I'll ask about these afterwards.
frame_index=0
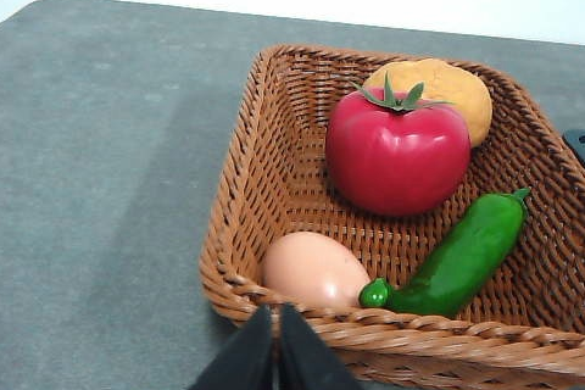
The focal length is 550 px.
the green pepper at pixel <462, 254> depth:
275 mm
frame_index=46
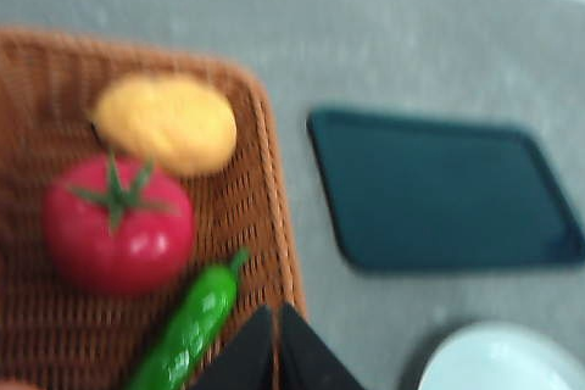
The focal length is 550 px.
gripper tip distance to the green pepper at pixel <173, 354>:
197 mm
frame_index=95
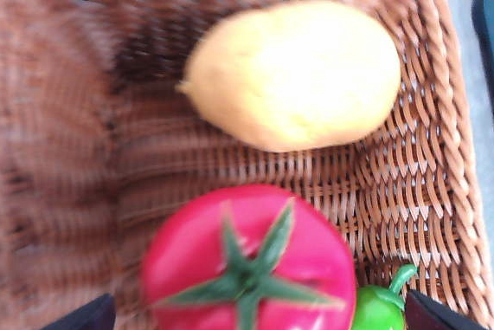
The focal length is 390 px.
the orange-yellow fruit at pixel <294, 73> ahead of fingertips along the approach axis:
55 mm
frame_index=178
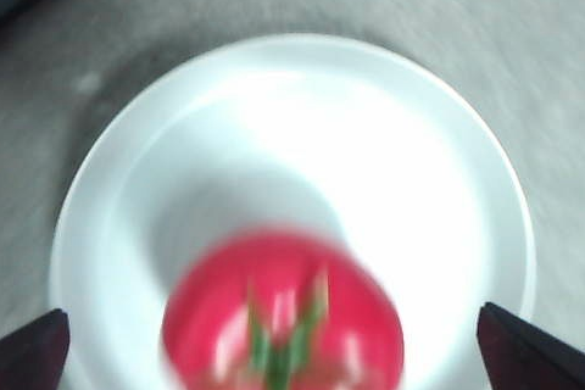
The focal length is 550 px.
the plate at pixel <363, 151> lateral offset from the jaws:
right: 34 mm
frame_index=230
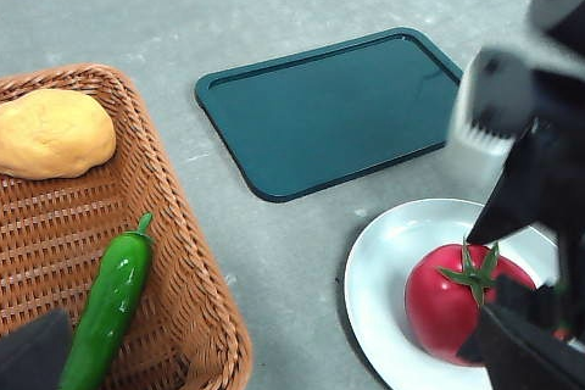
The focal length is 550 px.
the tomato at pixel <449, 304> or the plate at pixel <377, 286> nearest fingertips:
the tomato
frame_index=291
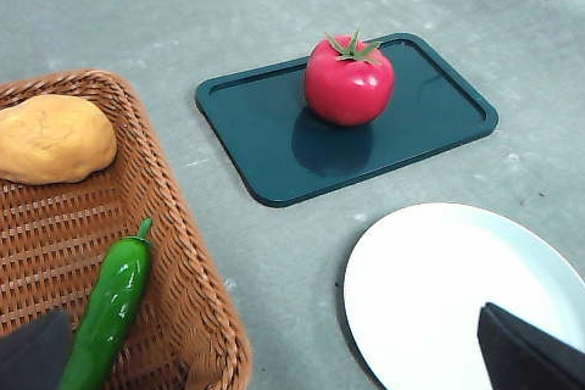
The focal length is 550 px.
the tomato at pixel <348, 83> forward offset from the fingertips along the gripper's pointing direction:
376 mm
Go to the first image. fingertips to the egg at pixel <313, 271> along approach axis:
108 mm
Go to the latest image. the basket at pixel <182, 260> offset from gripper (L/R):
left: 61 mm
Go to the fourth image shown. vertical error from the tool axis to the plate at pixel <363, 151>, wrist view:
up: 7 mm
